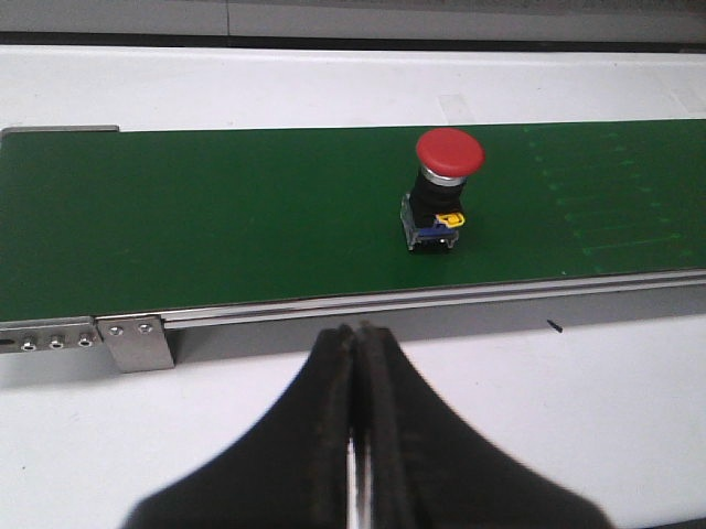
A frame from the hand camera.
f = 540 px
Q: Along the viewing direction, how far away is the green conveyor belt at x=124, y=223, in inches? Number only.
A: 13.4
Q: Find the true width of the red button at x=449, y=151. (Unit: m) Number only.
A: 0.037
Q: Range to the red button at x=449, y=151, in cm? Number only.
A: 30.4
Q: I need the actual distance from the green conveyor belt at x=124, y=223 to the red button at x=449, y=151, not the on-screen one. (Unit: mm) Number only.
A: 205
